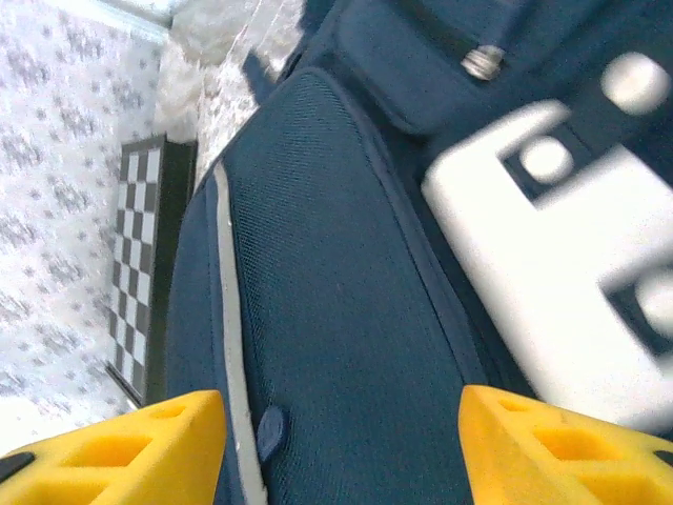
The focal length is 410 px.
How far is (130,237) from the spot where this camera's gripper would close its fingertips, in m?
0.573

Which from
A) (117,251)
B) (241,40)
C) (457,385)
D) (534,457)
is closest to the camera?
(534,457)

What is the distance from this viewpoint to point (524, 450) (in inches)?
2.49

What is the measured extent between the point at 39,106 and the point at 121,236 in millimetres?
216

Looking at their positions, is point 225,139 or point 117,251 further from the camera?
point 117,251

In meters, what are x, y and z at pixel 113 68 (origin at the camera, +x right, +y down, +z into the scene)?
(-0.356, -0.289, 0.641)

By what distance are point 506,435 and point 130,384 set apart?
1.974 ft

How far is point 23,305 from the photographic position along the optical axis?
2.013 ft

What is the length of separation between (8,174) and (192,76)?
0.986 ft

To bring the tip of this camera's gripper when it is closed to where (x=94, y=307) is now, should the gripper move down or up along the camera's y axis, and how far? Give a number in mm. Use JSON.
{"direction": "down", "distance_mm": 57}

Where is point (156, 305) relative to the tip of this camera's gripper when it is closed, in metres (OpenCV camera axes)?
(-0.233, 0.032, 0.426)

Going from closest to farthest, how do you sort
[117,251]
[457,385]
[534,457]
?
[534,457], [457,385], [117,251]

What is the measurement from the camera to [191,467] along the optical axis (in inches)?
2.96

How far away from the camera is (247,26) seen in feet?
1.472

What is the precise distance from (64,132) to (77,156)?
3.8 centimetres

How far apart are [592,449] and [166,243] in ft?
1.708

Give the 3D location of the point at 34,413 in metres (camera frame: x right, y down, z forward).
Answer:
(-0.483, 0.256, 0.645)

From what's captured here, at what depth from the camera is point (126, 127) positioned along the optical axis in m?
0.666

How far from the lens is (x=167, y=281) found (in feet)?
1.722

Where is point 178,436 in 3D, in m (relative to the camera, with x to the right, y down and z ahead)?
(-0.028, 0.032, 0.070)

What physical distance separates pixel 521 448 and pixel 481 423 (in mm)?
17

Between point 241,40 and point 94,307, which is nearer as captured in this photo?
point 241,40

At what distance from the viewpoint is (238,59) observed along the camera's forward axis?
459mm

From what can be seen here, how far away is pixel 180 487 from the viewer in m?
0.070

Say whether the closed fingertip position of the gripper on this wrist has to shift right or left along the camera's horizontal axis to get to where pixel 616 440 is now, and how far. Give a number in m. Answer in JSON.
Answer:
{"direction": "right", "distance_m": 0.044}

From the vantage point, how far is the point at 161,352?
53.0 cm
